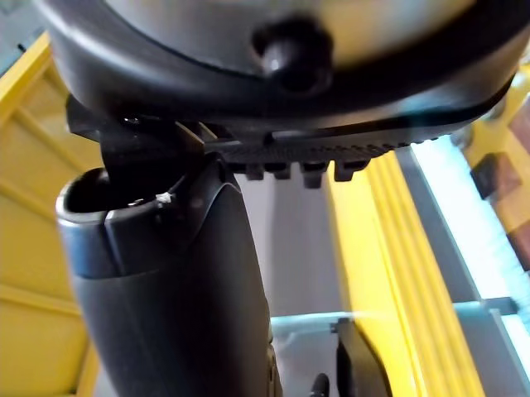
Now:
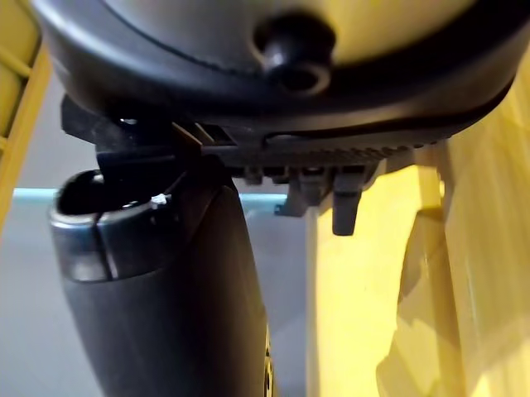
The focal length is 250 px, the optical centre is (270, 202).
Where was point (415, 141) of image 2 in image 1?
on the gripper
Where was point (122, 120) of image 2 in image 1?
on the gripper
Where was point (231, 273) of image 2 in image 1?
on the gripper
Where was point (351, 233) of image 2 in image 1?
out of view
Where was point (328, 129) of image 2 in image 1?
on the gripper
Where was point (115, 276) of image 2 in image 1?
moved
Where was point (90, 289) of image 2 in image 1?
moved
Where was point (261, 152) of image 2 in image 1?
on the gripper
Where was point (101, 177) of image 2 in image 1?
on the gripper
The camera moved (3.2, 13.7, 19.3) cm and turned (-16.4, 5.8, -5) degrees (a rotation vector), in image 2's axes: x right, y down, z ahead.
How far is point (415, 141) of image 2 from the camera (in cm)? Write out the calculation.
Match in image 1: it moves with the camera, so can't triangulate
Depth ≈ 6.0 cm
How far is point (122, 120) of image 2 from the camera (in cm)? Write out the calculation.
Match in image 1: it moves with the camera, so can't triangulate
Depth ≈ 5.4 cm
